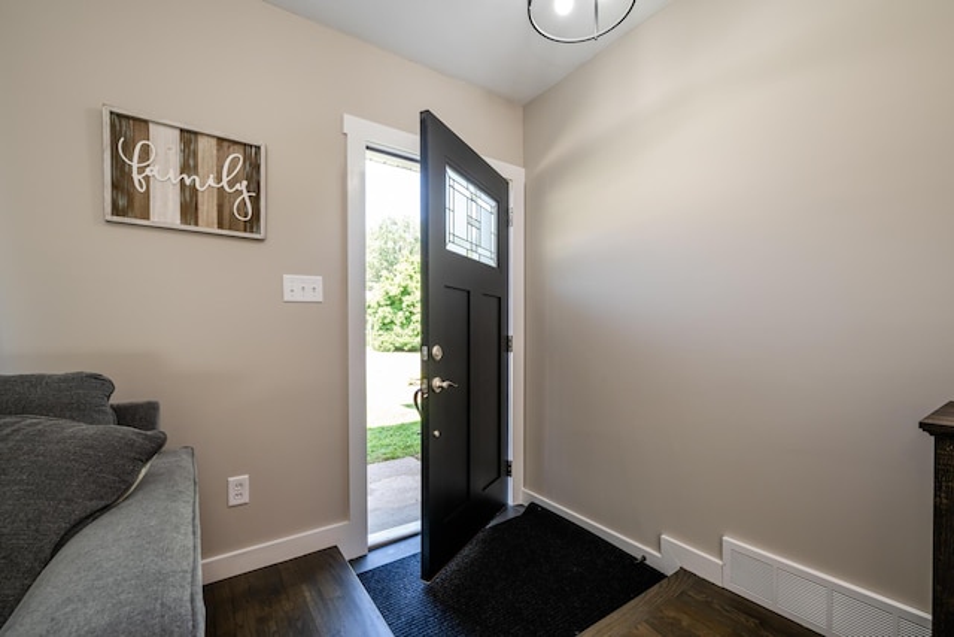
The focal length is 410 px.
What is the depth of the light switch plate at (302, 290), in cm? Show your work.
Edges: (282, 288), (323, 288)
Actual size ≈ 18.3 cm
Size in pixels = 323 - 282 = 41 px
Depth = focal length · actual size / size in pixels = 410 · 18.3 / 41 = 183.0 cm
